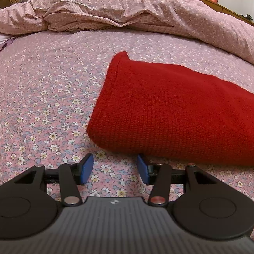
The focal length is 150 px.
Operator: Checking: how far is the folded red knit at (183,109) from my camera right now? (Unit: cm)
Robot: Its depth is about 16.6 cm.
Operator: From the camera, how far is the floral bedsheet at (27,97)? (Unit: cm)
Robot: It's roughly 22.0 cm from the lens.
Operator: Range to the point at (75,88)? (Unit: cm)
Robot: It's about 23.9 cm away.
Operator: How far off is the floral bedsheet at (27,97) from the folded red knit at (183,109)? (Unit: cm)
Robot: I'd say 25.8 cm.
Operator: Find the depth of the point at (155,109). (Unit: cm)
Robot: Somewhere near 16.1 cm.
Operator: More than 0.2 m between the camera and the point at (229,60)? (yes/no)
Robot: yes
